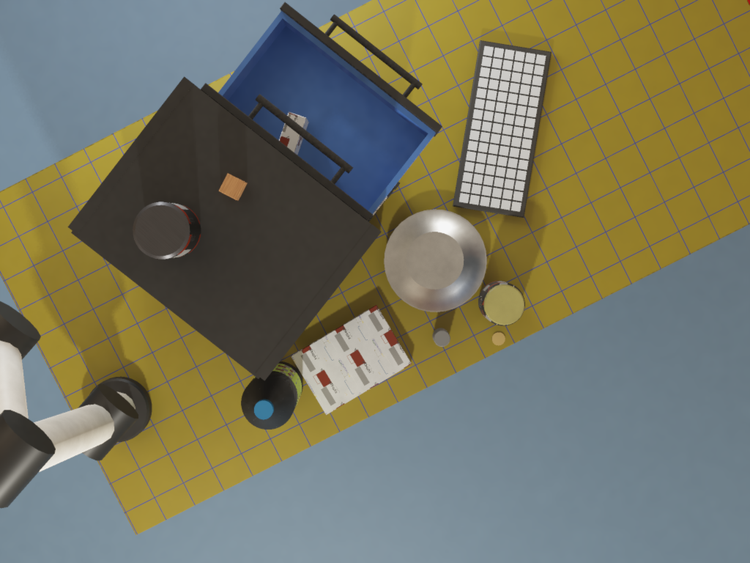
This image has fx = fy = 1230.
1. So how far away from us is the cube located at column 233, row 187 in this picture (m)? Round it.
1.7
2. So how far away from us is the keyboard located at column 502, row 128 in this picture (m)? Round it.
2.2
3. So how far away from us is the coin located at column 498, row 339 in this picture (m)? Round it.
2.2
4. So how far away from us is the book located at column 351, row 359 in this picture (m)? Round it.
2.2
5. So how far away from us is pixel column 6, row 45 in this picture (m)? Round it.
2.9
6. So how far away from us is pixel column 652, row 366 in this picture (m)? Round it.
2.9
